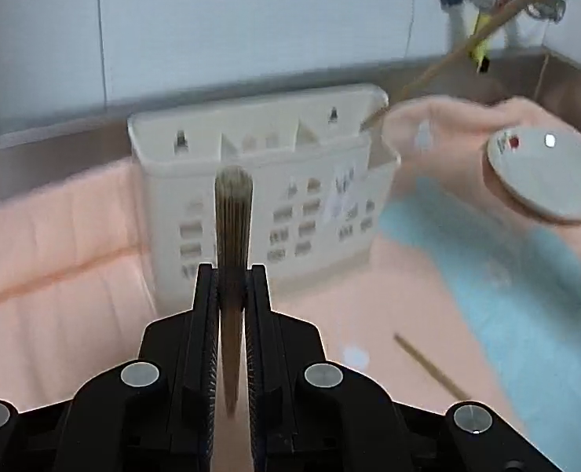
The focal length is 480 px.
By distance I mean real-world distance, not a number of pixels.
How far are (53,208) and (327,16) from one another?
29.6 cm

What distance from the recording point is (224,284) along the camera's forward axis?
12.2 cm

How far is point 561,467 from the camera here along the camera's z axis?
28.2 centimetres

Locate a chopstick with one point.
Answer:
[232, 232]

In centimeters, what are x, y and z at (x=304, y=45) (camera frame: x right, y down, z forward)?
(1.5, -17.6, 42.5)

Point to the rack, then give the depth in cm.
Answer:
[268, 192], 29.9 cm

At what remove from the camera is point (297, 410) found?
0.249 feet

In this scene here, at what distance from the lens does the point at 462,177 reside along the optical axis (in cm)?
54.2

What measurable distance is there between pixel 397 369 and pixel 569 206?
0.324 m

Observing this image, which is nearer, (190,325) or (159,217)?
(190,325)

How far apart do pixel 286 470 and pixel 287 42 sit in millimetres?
405

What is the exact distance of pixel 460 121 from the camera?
1.819 feet

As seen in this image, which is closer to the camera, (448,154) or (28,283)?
(28,283)

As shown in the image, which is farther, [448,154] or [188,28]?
[448,154]

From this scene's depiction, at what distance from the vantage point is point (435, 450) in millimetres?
70

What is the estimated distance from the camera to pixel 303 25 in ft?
1.349

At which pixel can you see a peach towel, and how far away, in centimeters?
(40, 247), 33.5 centimeters

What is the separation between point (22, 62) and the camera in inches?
11.78

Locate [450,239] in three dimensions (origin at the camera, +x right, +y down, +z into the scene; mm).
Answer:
(159, 7, 464)

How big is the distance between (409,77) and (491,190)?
0.163m
